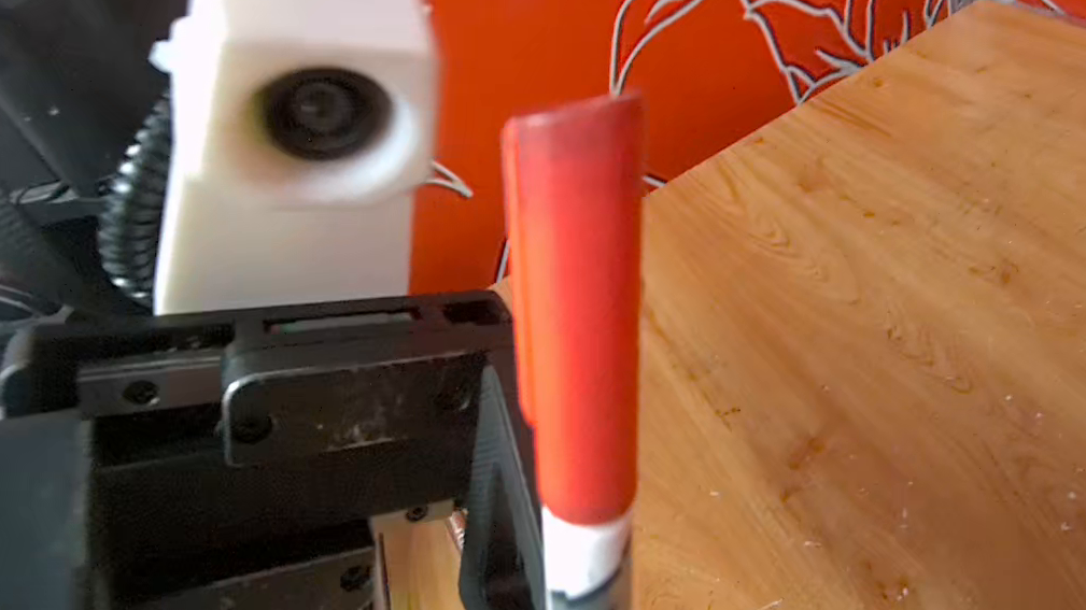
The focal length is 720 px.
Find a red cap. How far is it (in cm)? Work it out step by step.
Pixel: (562, 257)
Edges: (573, 103), (573, 522)
Apparent size = 522 − 103 = 419 px
Real size ≈ 3.9 cm
Depth = focal length × real size / apparent size = 720 × 3.9 / 419 = 6.7 cm
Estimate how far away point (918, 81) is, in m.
0.681
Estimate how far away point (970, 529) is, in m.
0.382
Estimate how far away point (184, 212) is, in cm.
12.0
